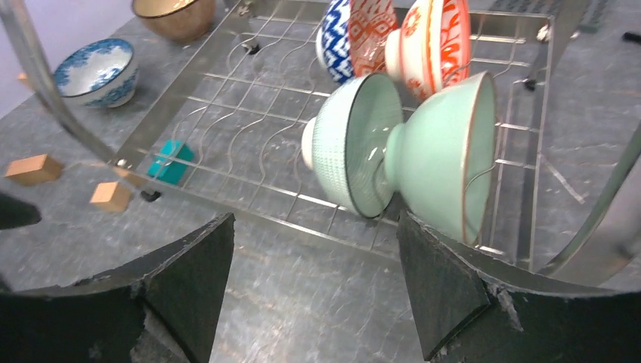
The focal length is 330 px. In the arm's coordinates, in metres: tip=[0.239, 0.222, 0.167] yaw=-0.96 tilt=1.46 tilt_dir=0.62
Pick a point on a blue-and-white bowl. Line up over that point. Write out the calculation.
Blue-and-white bowl: at (335, 37)
Going straight down, the gripper lands at: (349, 301)
Gap right in the image: about 0.011 m (measured in the arm's xy plane; from this camera angle, the point appears left of the landing spot)
Gap up in the image: about 0.191 m
Image right, in the arm's axes = (cos(yaw), sin(yaw)) = (cos(-0.96), sin(-0.96)) = (0.574, -0.819)
Image up, in the arm's axes = (-sin(yaw), cos(yaw)) = (0.819, 0.574)
Move = gap right * image right + gap up * image up = 0.011 * (0.574, -0.819) + 0.191 * (0.819, 0.574) = (0.163, 0.101) m
Goal = tip + move = (0.239, 0.222) + (0.163, 0.101) = (0.402, 0.323) m
Length of the move = sqrt(0.163^2 + 0.101^2) = 0.192 m
Lined up to begin with (within 0.02 m)? 0.192 >= 0.02, so no
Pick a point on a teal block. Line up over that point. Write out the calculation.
Teal block: at (168, 165)
Going straight down, the gripper lands at: (349, 301)
Gap right in the image: about -0.193 m
Gap up in the image: about 0.151 m
Image right, in the arm's axes = (cos(yaw), sin(yaw)) = (cos(-0.96), sin(-0.96)) = (0.574, -0.819)
Image up, in the arm's axes = (-sin(yaw), cos(yaw)) = (0.819, 0.574)
Move = gap right * image right + gap up * image up = -0.193 * (0.574, -0.819) + 0.151 * (0.819, 0.574) = (0.013, 0.245) m
Goal = tip + move = (0.239, 0.222) + (0.013, 0.245) = (0.252, 0.467) m
Length of the move = sqrt(0.013^2 + 0.245^2) = 0.245 m
Lined up to begin with (within 0.02 m)? 0.245 >= 0.02, so no
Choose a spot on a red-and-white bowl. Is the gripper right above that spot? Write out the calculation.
Red-and-white bowl: at (432, 41)
Going straight down, the gripper lands at: (349, 301)
Gap right in the image: about 0.086 m
Gap up in the image: about 0.162 m
Image right, in the arm's axes = (cos(yaw), sin(yaw)) = (cos(-0.96), sin(-0.96)) = (0.574, -0.819)
Image up, in the arm's axes = (-sin(yaw), cos(yaw)) = (0.819, 0.574)
Move = gap right * image right + gap up * image up = 0.086 * (0.574, -0.819) + 0.162 * (0.819, 0.574) = (0.182, 0.023) m
Goal = tip + move = (0.239, 0.222) + (0.182, 0.023) = (0.421, 0.245) m
Length of the move = sqrt(0.182^2 + 0.023^2) = 0.183 m
Lined up (within 0.02 m)? 0.183 >= 0.02, so no
